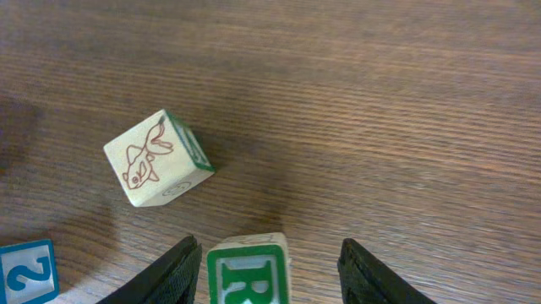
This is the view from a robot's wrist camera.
Need the closer of point (151,193) and point (196,193) to the camera. -> Point (151,193)
what is distance of point (174,88) to the camera
Report lengths in mm. -> Roughly 151 mm
Camera-to-point (73,187) range in mm? -> Roughly 146 mm
Please estimate how far point (174,88) lies from point (151,193). Report lengths in mm. -> Roughly 66 mm
